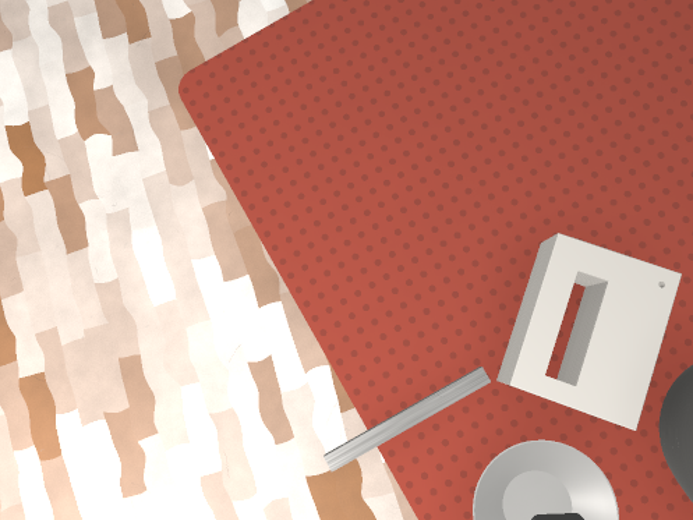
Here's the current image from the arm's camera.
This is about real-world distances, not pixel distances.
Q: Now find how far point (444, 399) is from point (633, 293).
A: roughly 13.9 cm
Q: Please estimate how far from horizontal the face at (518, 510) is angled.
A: roughly 0°
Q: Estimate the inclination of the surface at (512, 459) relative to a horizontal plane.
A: roughly 41°
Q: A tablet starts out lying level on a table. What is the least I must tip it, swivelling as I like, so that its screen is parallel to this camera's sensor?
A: roughly 8°
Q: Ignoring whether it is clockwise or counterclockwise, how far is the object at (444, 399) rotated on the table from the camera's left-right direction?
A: roughly 29°
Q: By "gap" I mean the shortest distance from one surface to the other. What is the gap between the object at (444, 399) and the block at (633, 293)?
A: roughly 0.5 cm
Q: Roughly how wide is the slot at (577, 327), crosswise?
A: roughly 2.0 cm
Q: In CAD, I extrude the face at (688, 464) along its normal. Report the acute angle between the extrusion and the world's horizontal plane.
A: roughly 7°
